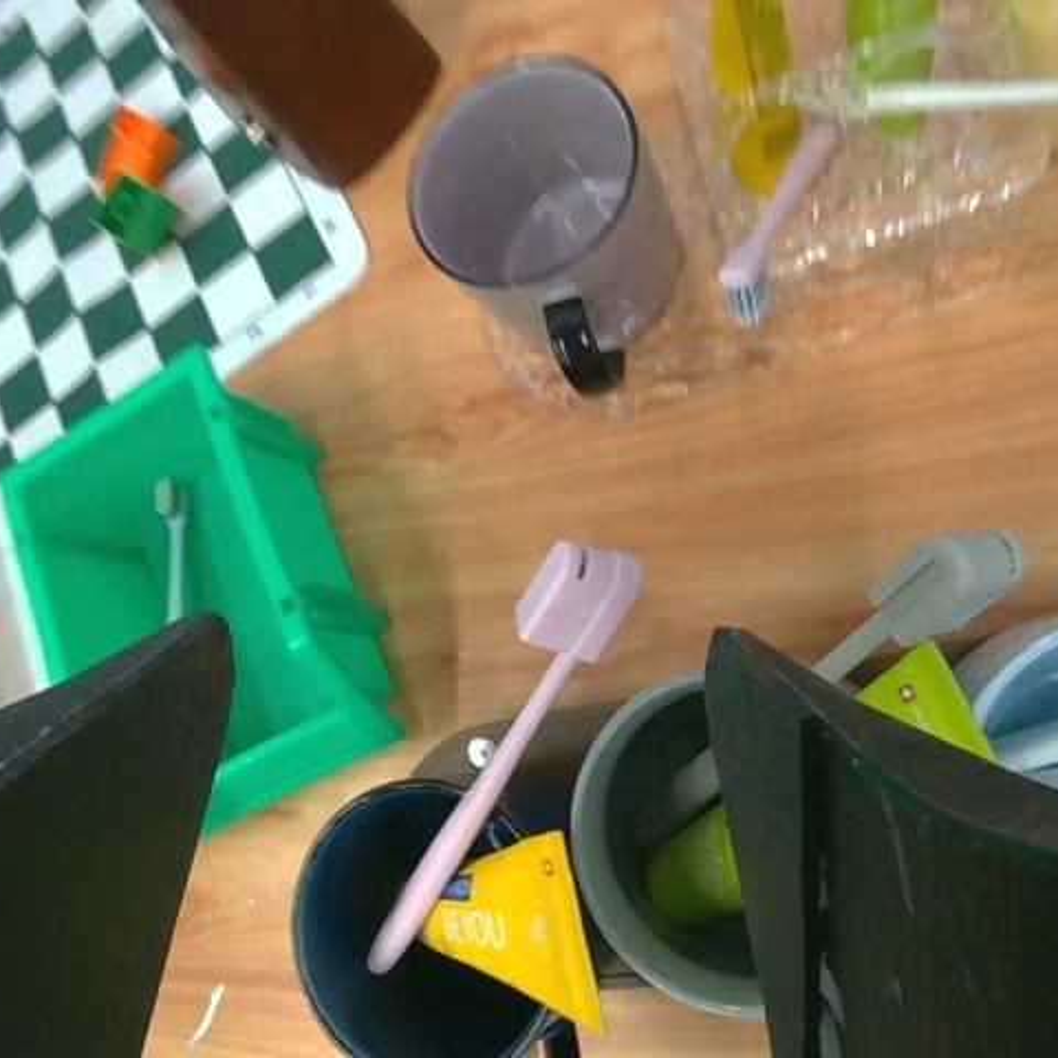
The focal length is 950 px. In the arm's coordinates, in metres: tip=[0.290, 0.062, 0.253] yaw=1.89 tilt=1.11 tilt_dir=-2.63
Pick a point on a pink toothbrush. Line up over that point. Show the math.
Pink toothbrush: pixel (578, 596)
Going straight down, the gripper lands at: (719, 679)
Error right in the picture ≈ -0.006 m
Error up in the picture ≈ 0.015 m
Picture right, in the arm's axes = (cos(yaw), sin(yaw)) = (cos(1.89), sin(1.89)) = (-0.314, 0.949)
Picture up, in the arm's axes = (-sin(yaw), cos(yaw)) = (-0.949, -0.314)
Move = error right × picture right + error up × picture up = -0.006 × (-0.314, 0.949) + 0.015 × (-0.949, -0.314) = (-0.012, -0.010) m
Goal = tip + move = (0.290, 0.062) + (-0.012, -0.010) = (0.278, 0.052) m
Length of the move = √((-0.012)² + (-0.010)²) = 0.016 m
Lined up to begin with (within 0.02 m)? 0.016 < 0.02, so yes
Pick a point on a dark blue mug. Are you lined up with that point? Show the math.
Dark blue mug: pixel (430, 1008)
Going straight down, the gripper lands at: (719, 679)
Error right in the picture ≈ -0.084 m
Error up in the picture ≈ -0.107 m
Picture right, in the arm's axes = (cos(yaw), sin(yaw)) = (cos(1.89), sin(1.89)) = (-0.314, 0.949)
Picture up, in the arm's axes = (-sin(yaw), cos(yaw)) = (-0.949, -0.314)
Move = error right × picture right + error up × picture up = -0.084 × (-0.314, 0.949) + (-0.107) × (-0.949, -0.314) = (0.128, -0.046) m
Goal = tip + move = (0.290, 0.062) + (0.128, -0.046) = (0.418, 0.016) m
Length of the move = √(0.128² + (-0.046)²) = 0.136 m
Lined up (within 0.02 m)? 0.136 ≥ 0.02, so no
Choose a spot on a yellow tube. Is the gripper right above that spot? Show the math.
Yellow tube: pixel (501, 926)
Going straight down, the gripper lands at: (719, 679)
Error right in the picture ≈ -0.040 m
Error up in the picture ≈ -0.069 m
Picture right, in the arm's axes = (cos(yaw), sin(yaw)) = (cos(1.89), sin(1.89)) = (-0.314, 0.949)
Picture up, in the arm's axes = (-sin(yaw), cos(yaw)) = (-0.949, -0.314)
Move = error right × picture right + error up × picture up = -0.040 × (-0.314, 0.949) + (-0.069) × (-0.949, -0.314) = (0.078, -0.016) m
Goal = tip + move = (0.290, 0.062) + (0.078, -0.016) = (0.368, 0.046) m
Length of the move = √(0.078² + (-0.016)²) = 0.080 m
Lined up (within 0.02 m)? 0.080 ≥ 0.02, so no
